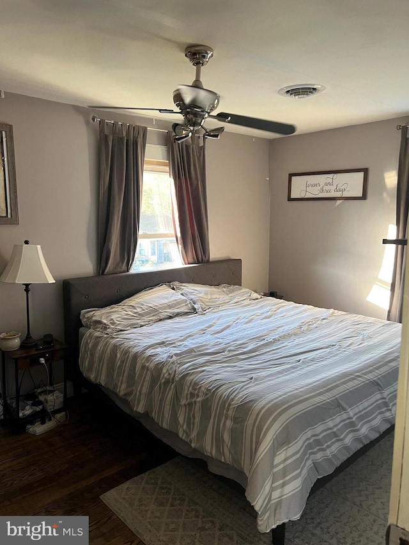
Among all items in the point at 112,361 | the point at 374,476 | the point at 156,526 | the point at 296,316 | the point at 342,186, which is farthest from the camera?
the point at 342,186

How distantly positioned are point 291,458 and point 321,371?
2.18ft

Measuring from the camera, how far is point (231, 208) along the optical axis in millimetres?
4863

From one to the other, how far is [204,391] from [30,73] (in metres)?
2.42

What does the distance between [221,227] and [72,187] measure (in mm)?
1883

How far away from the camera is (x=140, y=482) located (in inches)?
95.5

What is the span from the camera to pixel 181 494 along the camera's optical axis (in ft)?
7.62

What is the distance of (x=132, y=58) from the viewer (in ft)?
8.04

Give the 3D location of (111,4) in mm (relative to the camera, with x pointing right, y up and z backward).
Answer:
(-426, 1225, -1820)

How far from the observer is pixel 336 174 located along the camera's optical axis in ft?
15.0

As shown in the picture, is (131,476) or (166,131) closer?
(131,476)

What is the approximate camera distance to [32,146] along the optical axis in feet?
10.6

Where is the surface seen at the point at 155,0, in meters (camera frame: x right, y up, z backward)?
(-0.22, 1.22, -1.79)

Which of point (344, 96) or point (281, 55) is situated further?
point (344, 96)

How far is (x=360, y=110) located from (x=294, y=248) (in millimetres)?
1874

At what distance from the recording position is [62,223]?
3.46m

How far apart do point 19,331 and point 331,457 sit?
256 centimetres

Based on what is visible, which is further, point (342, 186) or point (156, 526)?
point (342, 186)

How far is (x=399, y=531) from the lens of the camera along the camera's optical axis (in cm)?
70

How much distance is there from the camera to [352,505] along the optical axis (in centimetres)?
223

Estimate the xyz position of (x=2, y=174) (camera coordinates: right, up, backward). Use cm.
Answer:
(-157, 76, -309)

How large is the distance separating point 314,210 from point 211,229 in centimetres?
129

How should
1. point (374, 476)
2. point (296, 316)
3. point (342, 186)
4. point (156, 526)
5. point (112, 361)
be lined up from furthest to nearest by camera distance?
point (342, 186)
point (296, 316)
point (112, 361)
point (374, 476)
point (156, 526)
